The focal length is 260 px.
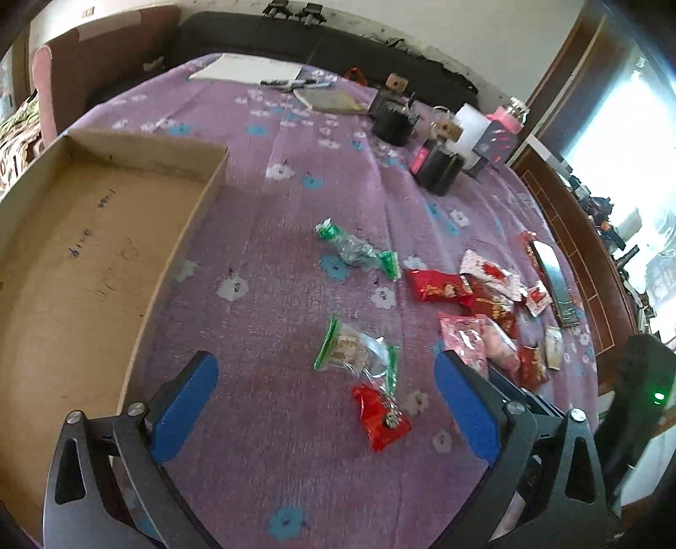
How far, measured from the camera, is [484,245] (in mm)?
280

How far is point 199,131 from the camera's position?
23.0 cm

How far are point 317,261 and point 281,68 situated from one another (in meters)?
0.491

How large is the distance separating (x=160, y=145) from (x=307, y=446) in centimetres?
24.0

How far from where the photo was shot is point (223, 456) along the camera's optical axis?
10.4 centimetres

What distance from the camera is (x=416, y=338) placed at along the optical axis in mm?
180

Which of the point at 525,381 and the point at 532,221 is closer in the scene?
the point at 525,381

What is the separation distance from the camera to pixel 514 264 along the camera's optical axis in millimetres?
286

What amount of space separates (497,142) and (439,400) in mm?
407

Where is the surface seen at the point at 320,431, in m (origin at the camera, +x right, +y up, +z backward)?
(-0.003, -0.086, -0.128)

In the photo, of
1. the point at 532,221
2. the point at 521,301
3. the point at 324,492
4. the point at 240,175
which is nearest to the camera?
the point at 324,492

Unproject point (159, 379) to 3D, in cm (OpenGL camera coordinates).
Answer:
(-9.1, -5.6, -11.4)

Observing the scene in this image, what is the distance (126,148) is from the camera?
0.523 feet

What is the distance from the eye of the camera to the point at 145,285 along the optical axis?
5.27 inches

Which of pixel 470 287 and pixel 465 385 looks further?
pixel 470 287

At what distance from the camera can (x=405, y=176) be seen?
288 mm

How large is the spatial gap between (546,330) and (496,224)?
0.169m
